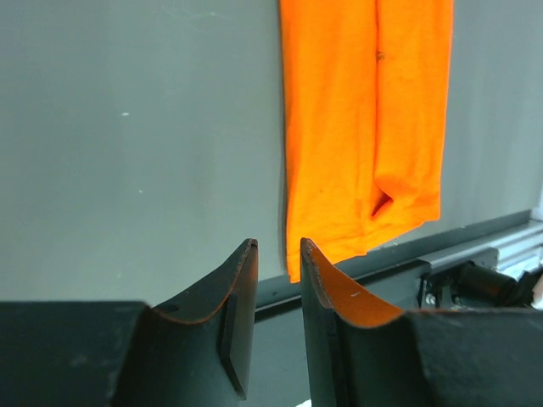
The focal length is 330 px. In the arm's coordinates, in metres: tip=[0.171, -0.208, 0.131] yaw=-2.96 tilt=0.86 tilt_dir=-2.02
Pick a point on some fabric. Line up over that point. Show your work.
Fabric: at (366, 61)
Where the gripper would land: (188, 201)
Offset right in the image ≈ 0.169 m
Offset up in the image ≈ 0.113 m
Image right, in the arm's axes = (cos(yaw), sin(yaw)) = (cos(-2.96), sin(-2.96)) = (-0.984, -0.181)
Image up, in the arm's axes = (-sin(yaw), cos(yaw)) = (0.181, -0.984)
Move = offset right × image right + offset up × image up = 0.169 × (-0.984, -0.181) + 0.113 × (0.181, -0.984) = (-0.146, -0.142) m
Goal = tip + move = (0.171, -0.208) + (-0.146, -0.142) = (0.025, -0.350) m
Distance to move = √((-0.146)² + (-0.142)²) = 0.204 m
Lined up already (within 0.02 m)? 0.204 ≥ 0.02, so no
